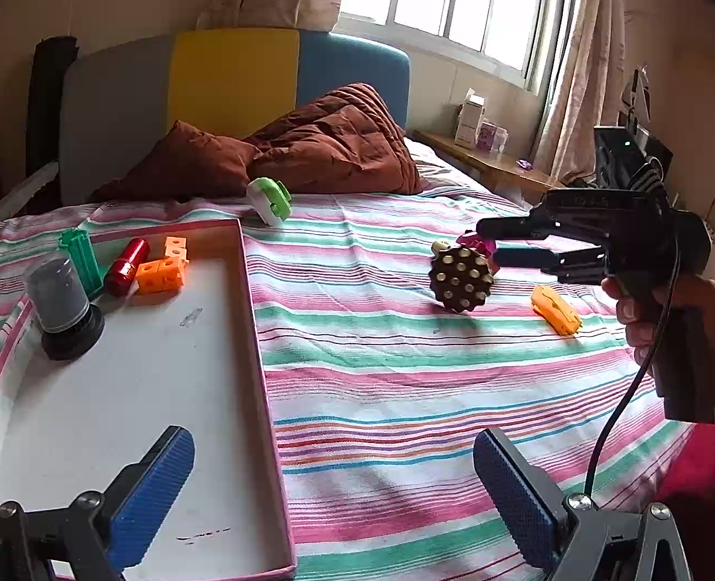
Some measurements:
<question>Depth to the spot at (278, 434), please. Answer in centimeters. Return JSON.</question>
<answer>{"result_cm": 17.1}</answer>
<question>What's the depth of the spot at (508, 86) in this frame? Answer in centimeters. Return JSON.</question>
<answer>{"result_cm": 136.3}</answer>
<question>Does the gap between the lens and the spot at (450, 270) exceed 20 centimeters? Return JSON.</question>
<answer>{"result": true}</answer>
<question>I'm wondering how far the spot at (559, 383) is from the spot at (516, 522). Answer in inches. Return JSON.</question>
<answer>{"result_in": 9.2}</answer>
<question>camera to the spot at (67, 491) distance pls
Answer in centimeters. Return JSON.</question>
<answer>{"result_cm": 10.3}</answer>
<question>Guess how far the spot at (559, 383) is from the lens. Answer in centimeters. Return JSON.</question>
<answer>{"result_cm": 25.7}</answer>
